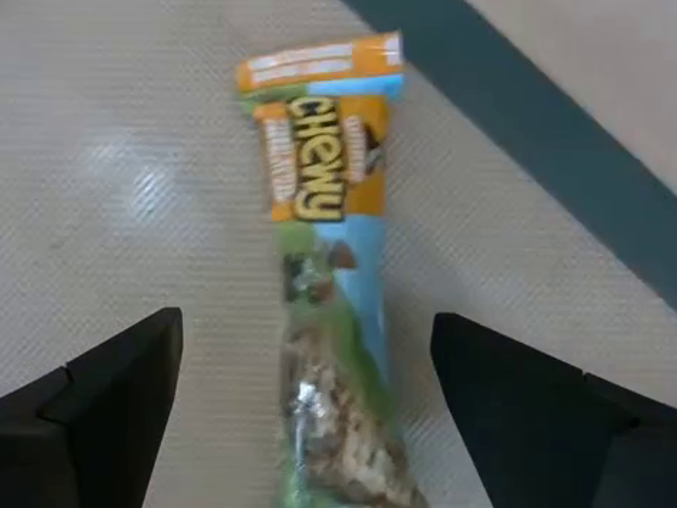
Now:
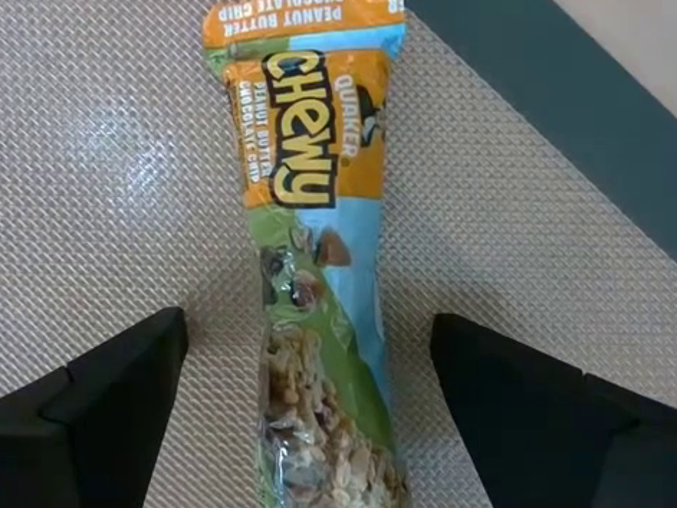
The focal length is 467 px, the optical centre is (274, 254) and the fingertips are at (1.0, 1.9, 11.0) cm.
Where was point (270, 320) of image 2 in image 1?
[290, 314]
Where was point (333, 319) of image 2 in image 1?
[342, 314]
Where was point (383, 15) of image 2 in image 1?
[383, 66]
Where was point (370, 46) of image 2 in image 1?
[373, 92]
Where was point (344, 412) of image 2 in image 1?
[351, 391]
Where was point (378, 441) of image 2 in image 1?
[380, 415]
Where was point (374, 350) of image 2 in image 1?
[377, 340]
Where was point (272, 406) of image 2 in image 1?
[292, 386]
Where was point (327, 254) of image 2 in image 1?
[338, 260]
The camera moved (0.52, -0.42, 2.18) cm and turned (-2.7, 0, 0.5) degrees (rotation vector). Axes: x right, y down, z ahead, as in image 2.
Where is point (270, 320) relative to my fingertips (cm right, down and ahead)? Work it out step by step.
In image 1: (290, 314)
Lens distortion: small
With the camera's turn undone = (290, 314) rotated by (2.7, 0, -0.5) degrees = (290, 292)
Parallax in y = 292 - 320 = -28 px
Pixels from centre = 292 - 254 = 38 px
Depth = (focal length * move down - pixels from centre * move ahead) / parallax = (467 * (-0.42) - 38 * 2.18) / (-28) = (-196.14 - 82.84) / (-28) = -278.98 / (-28) = 10.0 cm
Right of the camera = (x - centre x) * depth / focal length = (270 - 274) * 10.0 / 467 = -0.1 cm
Down from the camera = (y - centre y) * depth / focal length = (320 - 254) * 10.0 / 467 = 1.4 cm
From the fingertips = (right, down, depth) - fingertips = (-0.1, 1.4, 10.0) - (1.0, 1.9, 11.0) = (-1.1, -0.5, -1.0) cm
Between the fingers? yes
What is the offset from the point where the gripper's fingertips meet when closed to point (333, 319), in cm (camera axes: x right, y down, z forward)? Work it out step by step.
In image 1: (342, 314)
Lens distortion: small
With the camera's turn undone = (342, 314) rotated by (2.7, 0, -0.5) degrees = (342, 291)
Parallax in y = 291 - 319 = -28 px
Pixels from centre = 291 - 254 = 37 px
Depth = (focal length * move down - pixels from centre * move ahead) / parallax = (467 * (-0.42) - 37 * 2.18) / (-28) = (-196.14 - 80.66) / (-28) = -276.8 / (-28) = 9.9 cm
Right of the camera = (x - centre x) * depth / focal length = (333 - 274) * 9.9 / 467 = 1.3 cm
Down from the camera = (y - centre y) * depth / focal length = (319 - 254) * 9.9 / 467 = 1.4 cm
From the fingertips = (right, down, depth) - fingertips = (1.3, 1.4, 9.9) - (1.0, 1.9, 11.0) = (0.3, -0.5, -1.1) cm
Between the fingers? yes
